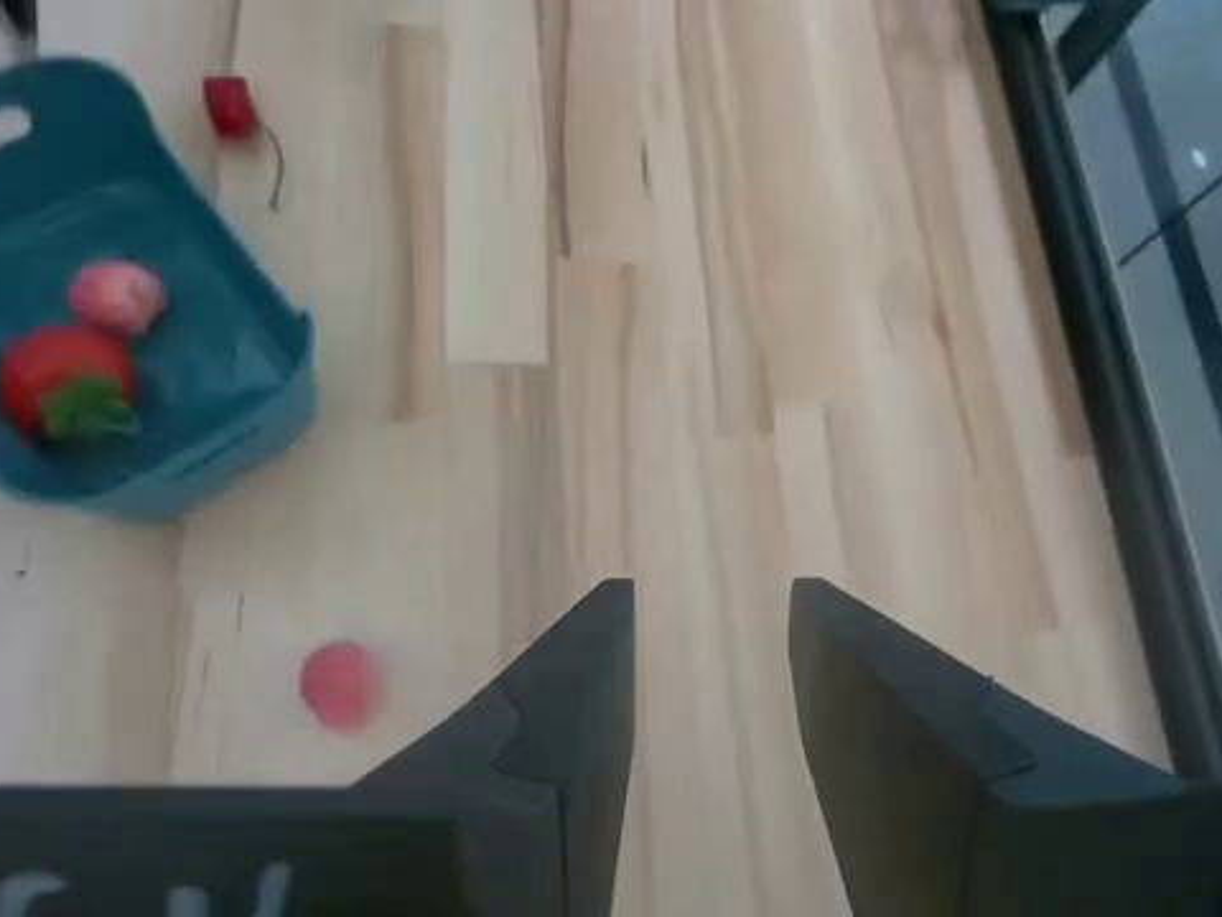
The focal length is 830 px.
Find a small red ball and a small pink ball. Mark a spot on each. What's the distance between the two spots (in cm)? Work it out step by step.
Small red ball: pixel (337, 671), depth ~ 27.5 cm
Small pink ball: pixel (118, 291), depth ~ 29.9 cm
Offset in the image plane ~ 16.0 cm
Depth offset = 29.9 - 27.5 = 2.4 cm
Straight-line distance = sqrt(offset in the image plane**2 + depth offset**2) = sqrt(16.0**2 + 2.4**2) = 16.2 cm
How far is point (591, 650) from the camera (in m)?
0.08
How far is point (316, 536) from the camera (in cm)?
30.7
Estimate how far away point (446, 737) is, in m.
0.07
